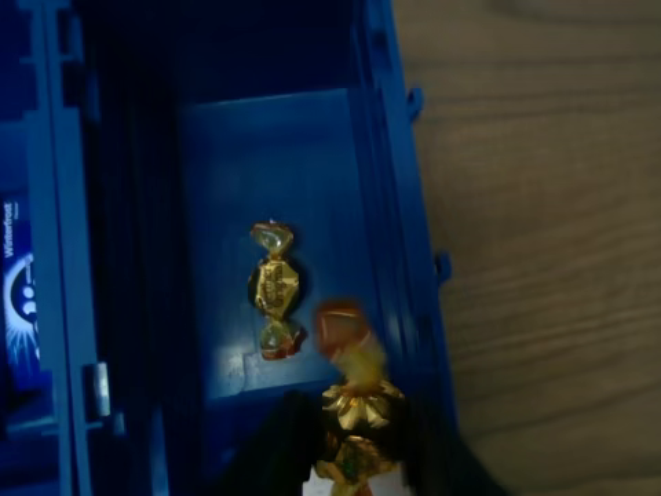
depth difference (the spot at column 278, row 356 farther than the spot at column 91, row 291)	7.0 cm
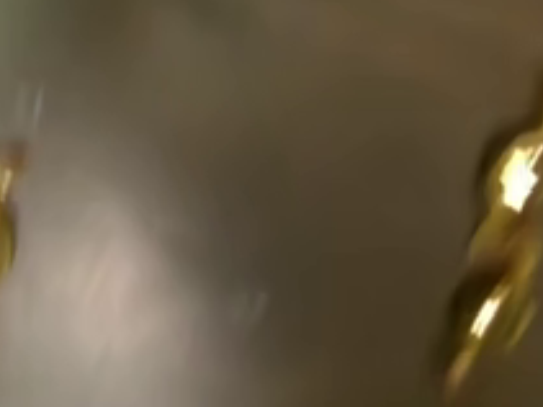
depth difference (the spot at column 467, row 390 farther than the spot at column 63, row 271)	4.0 cm
